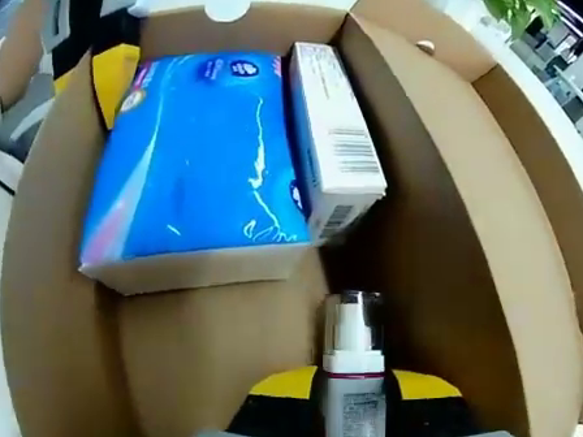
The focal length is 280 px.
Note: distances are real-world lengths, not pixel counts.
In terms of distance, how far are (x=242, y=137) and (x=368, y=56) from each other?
3.08 inches

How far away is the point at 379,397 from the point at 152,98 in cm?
17.5

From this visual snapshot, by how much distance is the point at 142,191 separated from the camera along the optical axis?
9.5 centimetres

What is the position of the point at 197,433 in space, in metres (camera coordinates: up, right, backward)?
(-0.104, -0.055, -0.101)

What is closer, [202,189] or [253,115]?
[202,189]

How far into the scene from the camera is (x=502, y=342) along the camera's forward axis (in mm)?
60

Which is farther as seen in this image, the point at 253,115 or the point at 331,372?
the point at 253,115

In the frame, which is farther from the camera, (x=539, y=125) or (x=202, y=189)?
(x=539, y=125)

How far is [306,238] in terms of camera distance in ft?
0.342

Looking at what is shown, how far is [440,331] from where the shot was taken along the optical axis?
87 millimetres

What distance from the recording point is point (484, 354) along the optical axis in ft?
0.218

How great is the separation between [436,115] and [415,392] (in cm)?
11.4

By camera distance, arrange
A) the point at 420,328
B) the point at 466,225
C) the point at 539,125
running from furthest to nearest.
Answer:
the point at 539,125 → the point at 420,328 → the point at 466,225

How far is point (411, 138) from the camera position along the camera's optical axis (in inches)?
3.93

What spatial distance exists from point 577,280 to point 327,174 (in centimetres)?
20.2

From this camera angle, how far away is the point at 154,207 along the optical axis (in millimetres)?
94

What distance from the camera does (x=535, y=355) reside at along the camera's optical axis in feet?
0.197

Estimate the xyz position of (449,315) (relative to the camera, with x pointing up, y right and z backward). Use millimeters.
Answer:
(-35, 57, -83)

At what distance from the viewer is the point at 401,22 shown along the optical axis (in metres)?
0.148

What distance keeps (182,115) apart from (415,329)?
0.465ft

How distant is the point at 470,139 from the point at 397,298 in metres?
0.089

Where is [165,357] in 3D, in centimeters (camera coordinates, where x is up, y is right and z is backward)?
(-6.8, -6.9, -11.9)

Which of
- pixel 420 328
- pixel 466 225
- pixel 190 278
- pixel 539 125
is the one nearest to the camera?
pixel 466 225
